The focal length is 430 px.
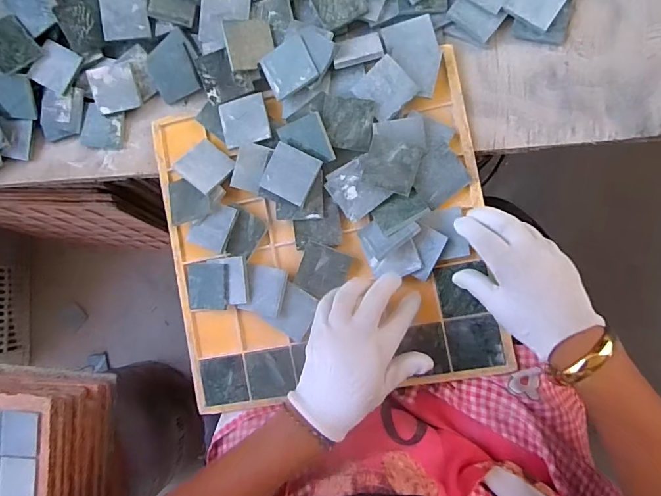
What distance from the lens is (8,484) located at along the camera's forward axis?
0.504 metres

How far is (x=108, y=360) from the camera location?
1.032 m

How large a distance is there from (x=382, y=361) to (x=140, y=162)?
0.365 metres

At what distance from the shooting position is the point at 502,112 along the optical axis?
0.426 metres

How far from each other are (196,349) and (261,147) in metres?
0.233

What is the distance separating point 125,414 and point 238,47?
0.648 meters

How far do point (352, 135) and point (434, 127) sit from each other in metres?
0.082

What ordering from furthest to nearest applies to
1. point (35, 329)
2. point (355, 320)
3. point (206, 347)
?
point (35, 329) > point (206, 347) > point (355, 320)

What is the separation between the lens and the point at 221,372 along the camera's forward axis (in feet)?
1.514

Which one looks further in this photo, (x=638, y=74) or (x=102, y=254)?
(x=102, y=254)

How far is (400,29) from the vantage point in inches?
17.18

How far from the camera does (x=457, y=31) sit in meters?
0.433

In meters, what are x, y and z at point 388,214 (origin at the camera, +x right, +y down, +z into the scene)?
(0.057, -0.032, 0.417)

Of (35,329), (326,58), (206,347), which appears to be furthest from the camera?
(35,329)

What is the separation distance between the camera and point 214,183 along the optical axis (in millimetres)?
459

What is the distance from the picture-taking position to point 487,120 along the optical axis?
0.427 m

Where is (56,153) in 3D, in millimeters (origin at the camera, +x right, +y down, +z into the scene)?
(-334, -115, 522)

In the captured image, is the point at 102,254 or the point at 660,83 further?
the point at 102,254

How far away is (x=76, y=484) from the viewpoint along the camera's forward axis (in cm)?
53.3

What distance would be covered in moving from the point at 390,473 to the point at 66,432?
40.8 centimetres

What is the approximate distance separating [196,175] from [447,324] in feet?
0.999

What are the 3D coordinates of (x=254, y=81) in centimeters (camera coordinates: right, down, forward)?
(-8.2, -17.9, 46.0)

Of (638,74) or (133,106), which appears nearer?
(638,74)
